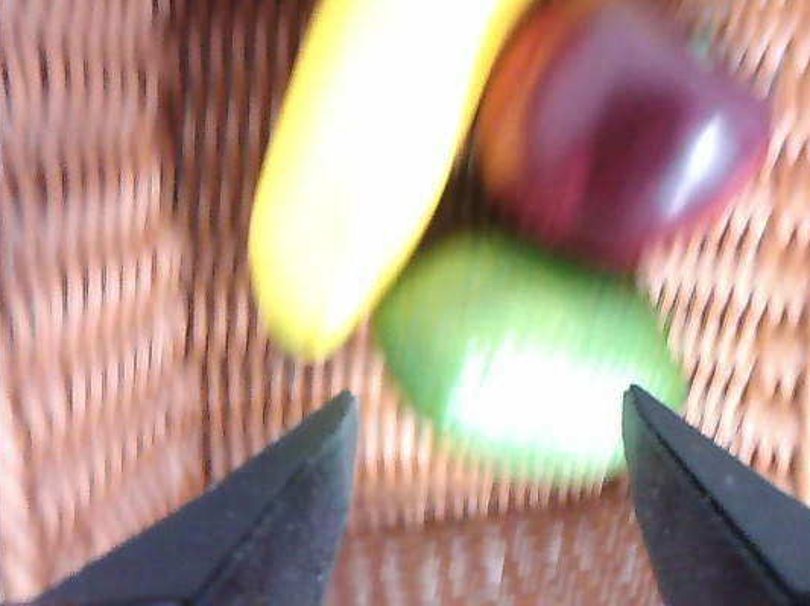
Q1. If the photo is revealed on screen with a downward wipe, which of the dark reddish-purple fruit @ 632,128 or the avocado shows up first?
A1. the dark reddish-purple fruit

Q2. In the image, which direction should the banana be nudged to increase its distance from the dark reddish-purple fruit @ 632,128, right or left?
A2. left

Q3. Two claims: the avocado is to the left of the banana, or the avocado is to the right of the banana, from the camera's view. Which direction appears in the false claim: right or left?
A3. left

Q4. If a printer prints this photo starting from its top edge, which of the avocado or the banana gets printed first?
A4. the banana

